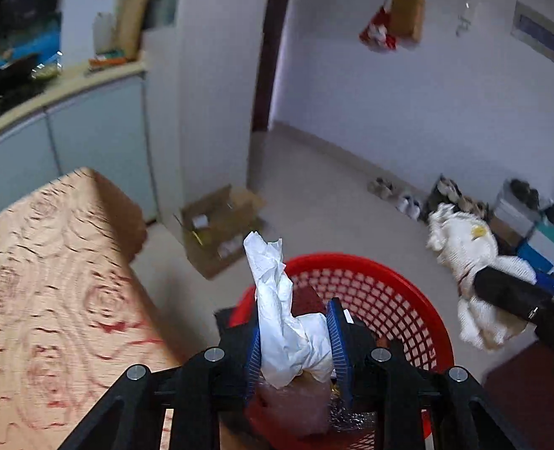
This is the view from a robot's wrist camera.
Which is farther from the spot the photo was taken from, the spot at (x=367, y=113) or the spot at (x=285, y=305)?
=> the spot at (x=367, y=113)
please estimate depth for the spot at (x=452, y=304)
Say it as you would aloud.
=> one hundred two centimetres
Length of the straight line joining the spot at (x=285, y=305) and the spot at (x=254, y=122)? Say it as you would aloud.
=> two hundred twenty-five centimetres
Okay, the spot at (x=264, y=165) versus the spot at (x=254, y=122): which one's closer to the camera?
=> the spot at (x=264, y=165)
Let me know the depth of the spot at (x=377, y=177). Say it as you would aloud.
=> one hundred eighty centimetres
